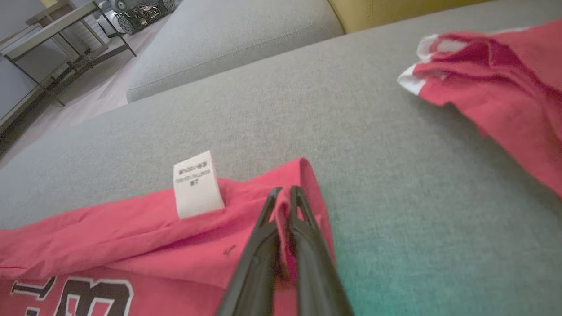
farther from viewpoint the point at (x=390, y=247) vs the point at (x=95, y=183): point at (x=95, y=183)
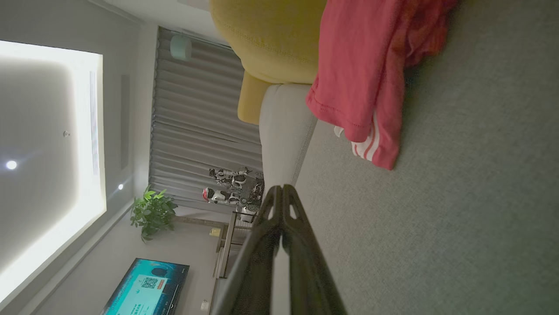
farther from viewpoint the point at (x=147, y=139) vs the point at (x=144, y=50): point at (x=147, y=139)
